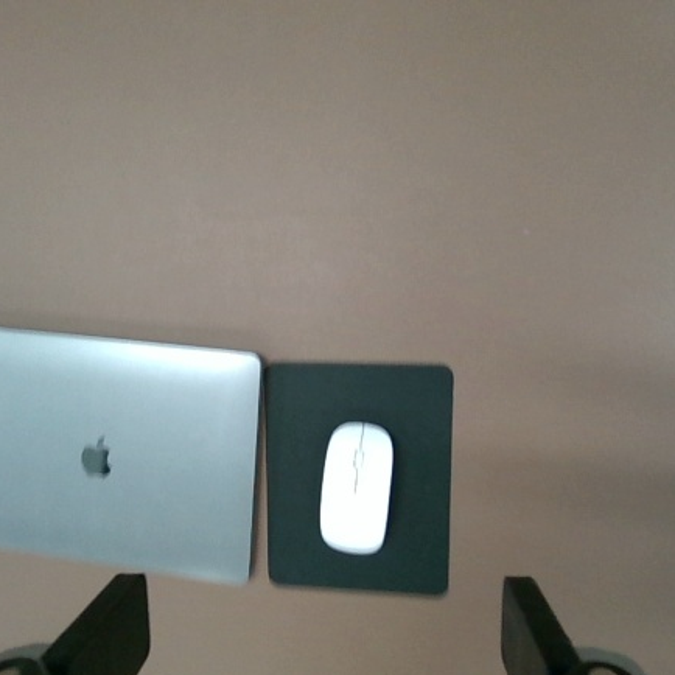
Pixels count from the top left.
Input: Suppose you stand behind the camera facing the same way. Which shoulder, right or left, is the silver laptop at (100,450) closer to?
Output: Left
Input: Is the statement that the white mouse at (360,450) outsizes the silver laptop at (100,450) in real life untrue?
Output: Yes
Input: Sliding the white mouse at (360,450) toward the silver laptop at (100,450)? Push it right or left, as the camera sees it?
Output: Left
